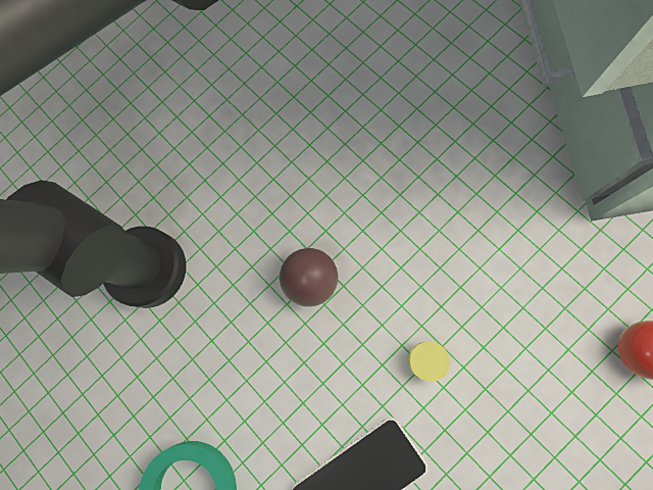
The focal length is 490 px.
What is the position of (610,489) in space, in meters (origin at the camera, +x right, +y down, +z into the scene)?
(0.306, 0.264, 0.547)

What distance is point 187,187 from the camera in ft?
2.159

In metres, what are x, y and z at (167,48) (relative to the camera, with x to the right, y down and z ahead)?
(-0.231, -0.285, 0.704)

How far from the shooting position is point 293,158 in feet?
2.145

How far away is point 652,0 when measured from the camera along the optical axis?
23.4cm

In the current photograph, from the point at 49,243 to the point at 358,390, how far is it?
37.1cm

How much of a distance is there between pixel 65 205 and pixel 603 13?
425mm

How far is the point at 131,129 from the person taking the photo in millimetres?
683

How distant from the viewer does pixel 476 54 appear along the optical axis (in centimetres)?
66.3

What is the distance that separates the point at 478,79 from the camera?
65.6 cm

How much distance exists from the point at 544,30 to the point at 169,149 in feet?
1.650

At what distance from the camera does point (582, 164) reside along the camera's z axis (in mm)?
580

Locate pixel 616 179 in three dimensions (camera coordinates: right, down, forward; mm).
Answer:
(298, -68, 521)

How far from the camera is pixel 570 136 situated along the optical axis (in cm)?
59.4

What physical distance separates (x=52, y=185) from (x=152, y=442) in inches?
13.09

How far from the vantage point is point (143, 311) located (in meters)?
0.628
